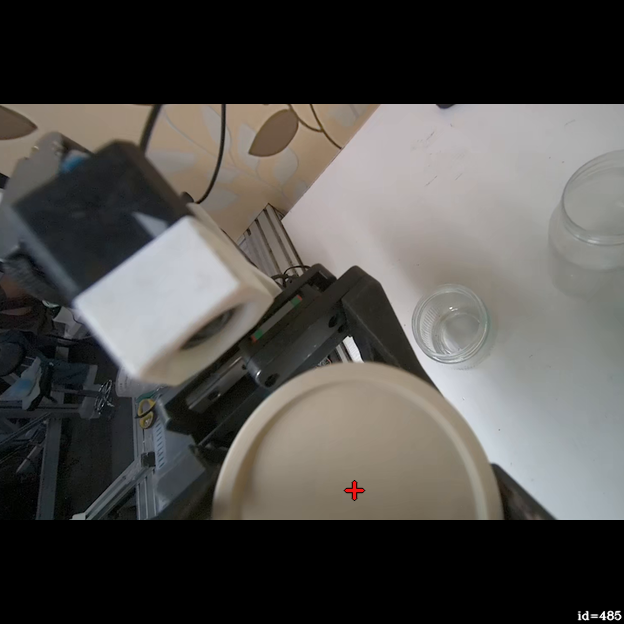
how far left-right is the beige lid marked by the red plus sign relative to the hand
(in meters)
right by 0.001
